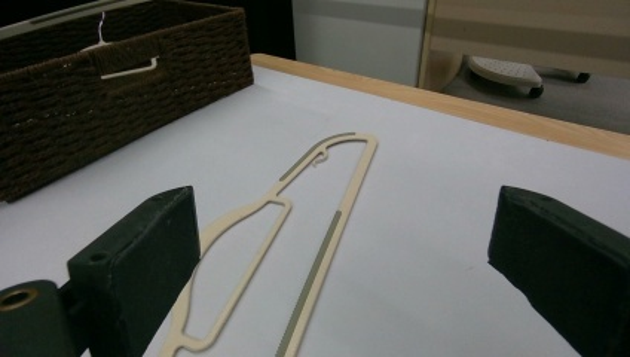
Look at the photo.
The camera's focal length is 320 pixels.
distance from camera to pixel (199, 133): 44.2 cm
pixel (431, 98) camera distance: 50.7 cm
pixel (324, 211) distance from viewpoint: 31.0 cm
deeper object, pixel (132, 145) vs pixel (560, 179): Pixel (132, 145)
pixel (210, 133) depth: 44.0 cm
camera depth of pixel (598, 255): 6.3 cm
